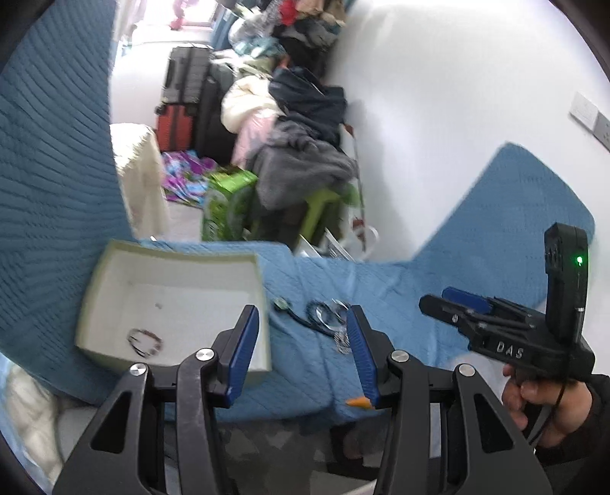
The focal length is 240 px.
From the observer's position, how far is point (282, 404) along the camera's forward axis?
0.29 metres

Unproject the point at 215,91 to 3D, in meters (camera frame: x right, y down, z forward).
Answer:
(-0.512, -0.943, 1.085)

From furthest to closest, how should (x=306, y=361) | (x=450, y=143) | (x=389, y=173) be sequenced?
(x=389, y=173) → (x=450, y=143) → (x=306, y=361)

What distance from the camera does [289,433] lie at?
580 mm

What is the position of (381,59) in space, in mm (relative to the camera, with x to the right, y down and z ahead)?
(374, -906, 790)

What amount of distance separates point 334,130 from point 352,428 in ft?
3.49

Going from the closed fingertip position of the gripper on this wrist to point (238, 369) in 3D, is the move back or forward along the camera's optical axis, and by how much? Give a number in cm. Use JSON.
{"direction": "back", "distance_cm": 5.4}

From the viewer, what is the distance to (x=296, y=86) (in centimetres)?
85.6

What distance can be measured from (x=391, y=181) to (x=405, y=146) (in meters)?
0.15

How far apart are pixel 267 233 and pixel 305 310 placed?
0.67m

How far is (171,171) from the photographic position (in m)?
1.15

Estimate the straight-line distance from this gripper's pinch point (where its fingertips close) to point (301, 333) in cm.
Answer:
28.5

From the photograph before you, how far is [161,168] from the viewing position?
0.65 meters

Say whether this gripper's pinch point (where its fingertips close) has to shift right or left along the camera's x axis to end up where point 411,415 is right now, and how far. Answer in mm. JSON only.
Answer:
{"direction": "right", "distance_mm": 31}

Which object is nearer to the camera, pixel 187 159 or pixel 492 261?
pixel 492 261

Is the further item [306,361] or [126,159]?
[126,159]

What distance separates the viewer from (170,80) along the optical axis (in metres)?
0.96

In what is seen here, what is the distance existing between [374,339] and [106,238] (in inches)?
15.64

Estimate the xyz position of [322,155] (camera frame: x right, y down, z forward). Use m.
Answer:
(0.069, -0.322, 0.743)

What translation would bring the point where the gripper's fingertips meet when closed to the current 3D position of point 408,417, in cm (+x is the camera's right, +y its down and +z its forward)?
(3.0, 1.2, -8.3)

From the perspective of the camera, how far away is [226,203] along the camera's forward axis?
781 millimetres

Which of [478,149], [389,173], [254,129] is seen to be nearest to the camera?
[478,149]

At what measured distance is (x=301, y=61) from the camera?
1078 mm

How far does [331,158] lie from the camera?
0.74 metres

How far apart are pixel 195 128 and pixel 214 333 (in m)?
1.41

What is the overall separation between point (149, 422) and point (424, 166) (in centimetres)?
86.6

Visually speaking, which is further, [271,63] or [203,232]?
[271,63]
